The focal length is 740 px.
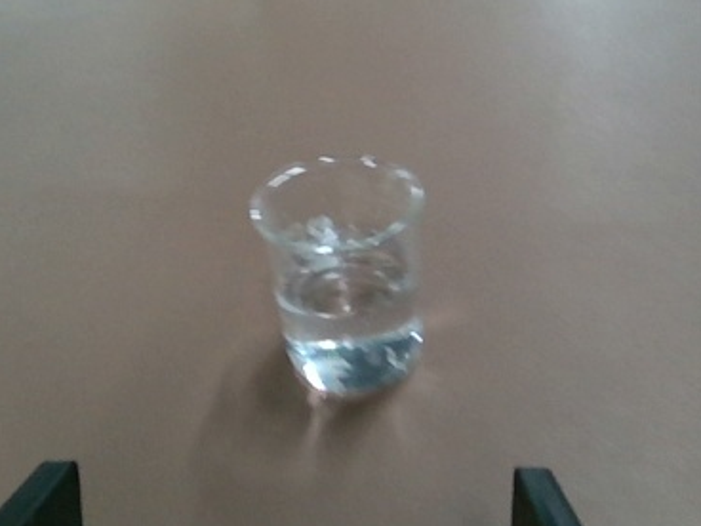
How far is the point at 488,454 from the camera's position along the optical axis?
21.3 cm

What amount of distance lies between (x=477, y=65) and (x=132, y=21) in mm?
252

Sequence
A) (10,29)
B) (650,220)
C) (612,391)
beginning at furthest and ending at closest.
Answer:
(10,29), (650,220), (612,391)

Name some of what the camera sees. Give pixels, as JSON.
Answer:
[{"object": "glass", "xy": [338, 277]}]

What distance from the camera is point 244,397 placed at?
0.24 meters

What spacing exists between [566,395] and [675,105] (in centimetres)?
19.7

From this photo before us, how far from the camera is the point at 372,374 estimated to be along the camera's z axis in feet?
0.74

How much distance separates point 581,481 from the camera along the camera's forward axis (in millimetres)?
204

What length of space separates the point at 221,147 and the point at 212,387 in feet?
0.51

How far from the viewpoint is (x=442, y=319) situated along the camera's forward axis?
0.837ft

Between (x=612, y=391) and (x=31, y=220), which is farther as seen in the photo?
(x=31, y=220)

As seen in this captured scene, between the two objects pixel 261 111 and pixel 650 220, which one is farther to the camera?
pixel 261 111

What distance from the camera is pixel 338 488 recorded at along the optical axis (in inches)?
8.21

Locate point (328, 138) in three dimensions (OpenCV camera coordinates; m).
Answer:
(-0.011, -0.061, 0.358)

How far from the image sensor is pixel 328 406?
23.1 centimetres

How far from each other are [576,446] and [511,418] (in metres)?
0.02

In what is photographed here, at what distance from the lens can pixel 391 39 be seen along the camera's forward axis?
0.45 meters

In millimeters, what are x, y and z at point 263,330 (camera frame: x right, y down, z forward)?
(-30, 23, 259)
